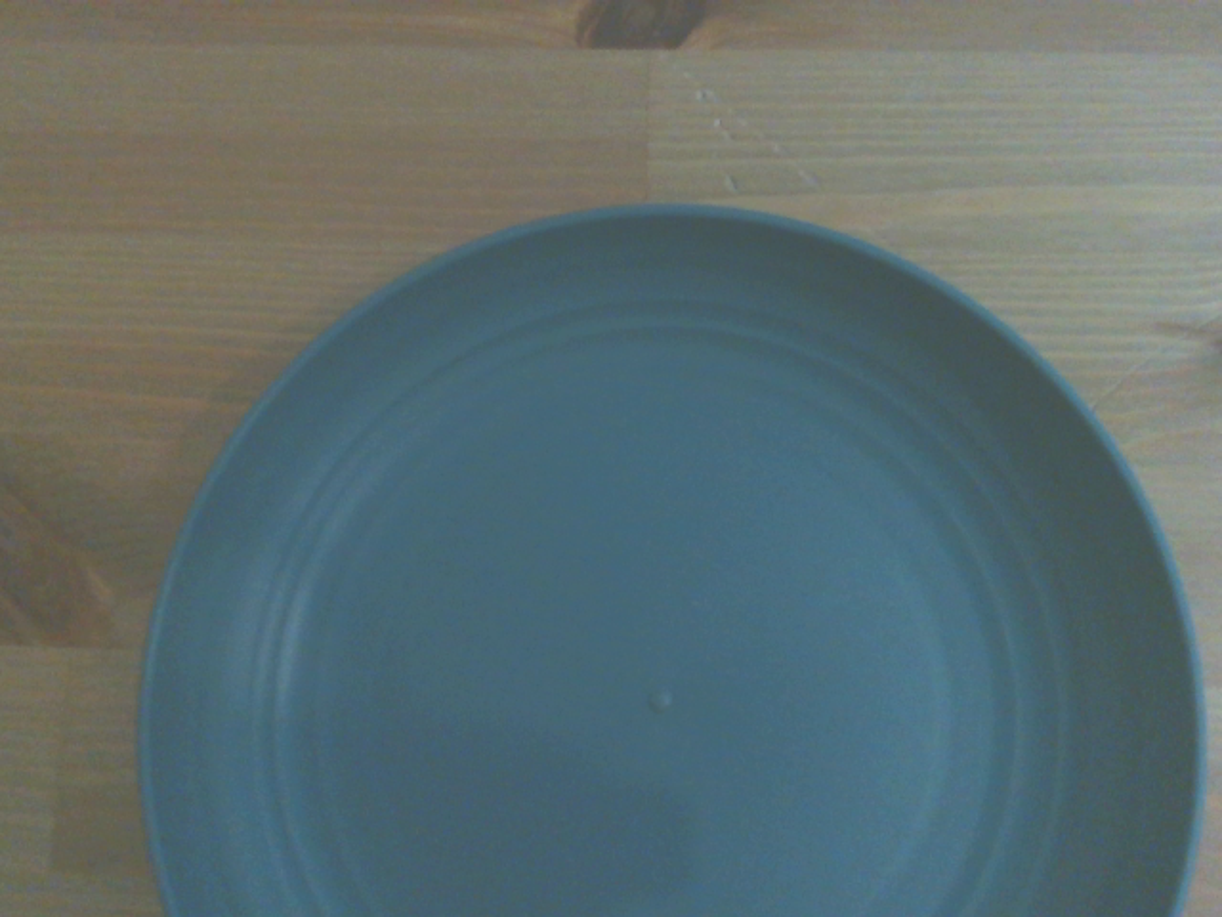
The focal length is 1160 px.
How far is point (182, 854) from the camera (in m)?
0.228
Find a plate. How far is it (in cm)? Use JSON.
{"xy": [669, 591], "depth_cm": 24.7}
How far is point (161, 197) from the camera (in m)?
0.270
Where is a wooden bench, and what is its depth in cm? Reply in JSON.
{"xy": [287, 170], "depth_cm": 27.1}
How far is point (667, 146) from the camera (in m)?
0.269
